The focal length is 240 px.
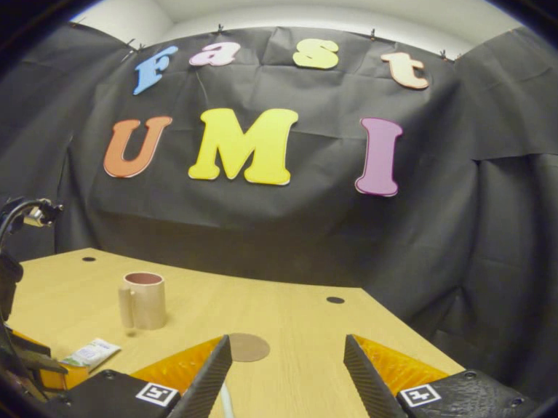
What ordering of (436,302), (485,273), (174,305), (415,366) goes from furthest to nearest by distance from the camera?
(436,302) → (485,273) → (174,305) → (415,366)

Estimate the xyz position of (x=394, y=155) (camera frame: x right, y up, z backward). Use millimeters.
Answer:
(371, 207, -680)

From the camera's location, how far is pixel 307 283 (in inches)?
28.66

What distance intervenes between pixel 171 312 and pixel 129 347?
15.4cm

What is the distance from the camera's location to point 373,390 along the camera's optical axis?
0.221ft

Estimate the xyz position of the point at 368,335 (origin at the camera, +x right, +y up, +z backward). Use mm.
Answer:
(171, -272, -362)

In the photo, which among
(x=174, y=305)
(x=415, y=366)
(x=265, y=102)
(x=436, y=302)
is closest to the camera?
(x=415, y=366)

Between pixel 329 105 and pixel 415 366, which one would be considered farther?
pixel 329 105

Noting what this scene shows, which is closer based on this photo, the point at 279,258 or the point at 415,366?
the point at 415,366

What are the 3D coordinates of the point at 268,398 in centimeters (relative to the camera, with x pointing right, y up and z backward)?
(-1.7, -24.6, -18.4)

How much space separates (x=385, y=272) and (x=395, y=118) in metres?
0.616

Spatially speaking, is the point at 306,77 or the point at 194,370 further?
the point at 306,77

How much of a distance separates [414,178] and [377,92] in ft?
1.346

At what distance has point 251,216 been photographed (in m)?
0.741

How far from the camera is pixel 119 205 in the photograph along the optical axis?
0.800 meters

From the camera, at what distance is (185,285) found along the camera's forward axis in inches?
21.98

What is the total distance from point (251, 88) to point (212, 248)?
71.4cm

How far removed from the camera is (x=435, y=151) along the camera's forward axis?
2.174ft

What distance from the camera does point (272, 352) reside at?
0.298 m

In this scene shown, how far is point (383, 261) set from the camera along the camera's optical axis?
689 mm

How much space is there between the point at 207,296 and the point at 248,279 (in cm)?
21.0

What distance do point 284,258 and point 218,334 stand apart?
42.5 centimetres

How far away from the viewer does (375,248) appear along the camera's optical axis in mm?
696
